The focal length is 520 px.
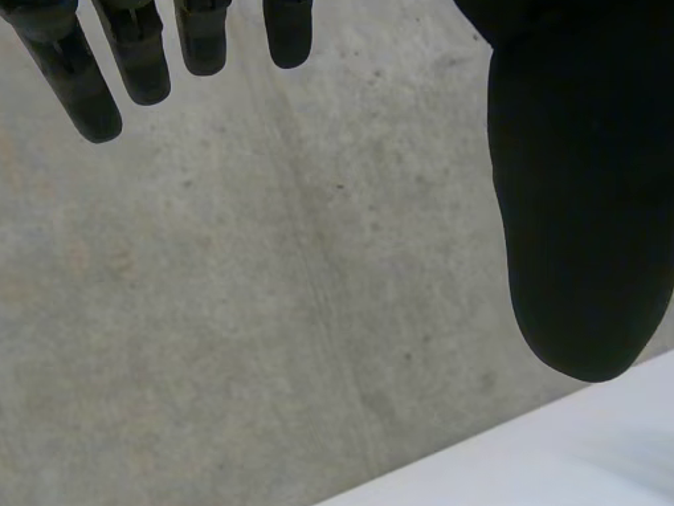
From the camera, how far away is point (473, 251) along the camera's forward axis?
32.35 inches

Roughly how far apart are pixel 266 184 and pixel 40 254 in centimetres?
31.5

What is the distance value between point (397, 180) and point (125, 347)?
0.458 metres

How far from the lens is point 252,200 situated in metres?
0.734

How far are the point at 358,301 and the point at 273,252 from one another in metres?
0.144

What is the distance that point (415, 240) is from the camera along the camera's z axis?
797 mm

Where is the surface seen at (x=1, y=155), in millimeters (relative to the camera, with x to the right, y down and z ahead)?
(-433, -126, 647)

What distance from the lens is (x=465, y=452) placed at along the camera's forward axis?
767 millimetres

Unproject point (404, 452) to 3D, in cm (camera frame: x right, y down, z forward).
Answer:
(10.0, 29.7, 77.3)

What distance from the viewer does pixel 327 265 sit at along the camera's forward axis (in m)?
0.758

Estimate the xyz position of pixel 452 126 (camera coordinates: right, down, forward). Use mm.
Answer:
(178, -197, 823)

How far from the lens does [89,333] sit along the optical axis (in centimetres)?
66.7

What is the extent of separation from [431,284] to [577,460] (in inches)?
12.04

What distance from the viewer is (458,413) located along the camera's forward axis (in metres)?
0.800

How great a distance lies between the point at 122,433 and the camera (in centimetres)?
67.1

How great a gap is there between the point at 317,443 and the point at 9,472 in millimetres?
405

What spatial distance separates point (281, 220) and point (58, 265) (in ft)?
0.995

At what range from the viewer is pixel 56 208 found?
0.663m
